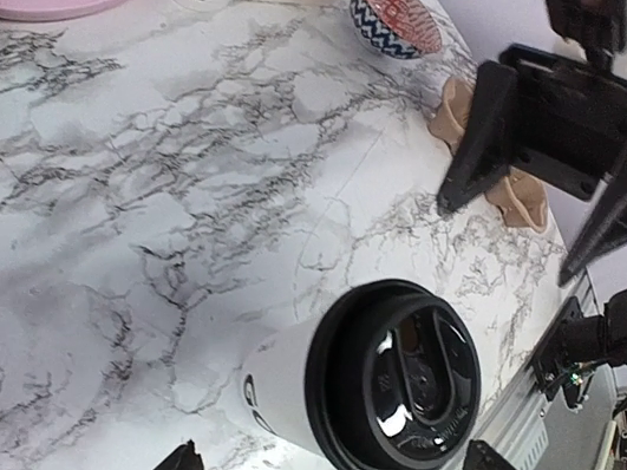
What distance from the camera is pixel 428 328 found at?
0.149m

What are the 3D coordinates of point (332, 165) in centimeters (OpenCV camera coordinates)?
(1.5, -5.6, 32.2)

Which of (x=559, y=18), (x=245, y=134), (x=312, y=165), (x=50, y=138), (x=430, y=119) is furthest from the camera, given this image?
(x=430, y=119)

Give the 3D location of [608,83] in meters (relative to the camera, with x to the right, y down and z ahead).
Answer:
(0.137, -0.074, 0.143)

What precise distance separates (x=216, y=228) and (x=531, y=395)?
0.397 metres

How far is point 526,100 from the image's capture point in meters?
0.181

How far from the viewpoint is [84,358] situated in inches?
7.15

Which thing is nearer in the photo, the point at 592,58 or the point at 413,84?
the point at 592,58

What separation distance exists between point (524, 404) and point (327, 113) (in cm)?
37.5

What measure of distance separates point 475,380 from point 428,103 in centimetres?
36.6

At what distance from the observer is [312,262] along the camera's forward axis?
0.281 m

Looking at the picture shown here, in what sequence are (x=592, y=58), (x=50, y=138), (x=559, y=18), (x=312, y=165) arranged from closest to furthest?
1. (x=559, y=18)
2. (x=592, y=58)
3. (x=50, y=138)
4. (x=312, y=165)

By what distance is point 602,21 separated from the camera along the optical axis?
109 millimetres

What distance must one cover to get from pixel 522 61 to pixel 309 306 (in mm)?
201

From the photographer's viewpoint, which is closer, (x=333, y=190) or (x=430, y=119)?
(x=333, y=190)

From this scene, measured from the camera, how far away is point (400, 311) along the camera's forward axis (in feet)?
0.466

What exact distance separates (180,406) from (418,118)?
0.366 metres

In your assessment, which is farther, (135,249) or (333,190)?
(333,190)

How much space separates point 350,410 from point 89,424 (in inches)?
5.66

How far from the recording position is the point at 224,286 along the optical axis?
24.0cm

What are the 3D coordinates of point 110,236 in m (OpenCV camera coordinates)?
(-0.117, 0.000, 0.210)

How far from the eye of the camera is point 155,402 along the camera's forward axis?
19.4 cm

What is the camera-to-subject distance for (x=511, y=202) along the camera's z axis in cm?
42.5
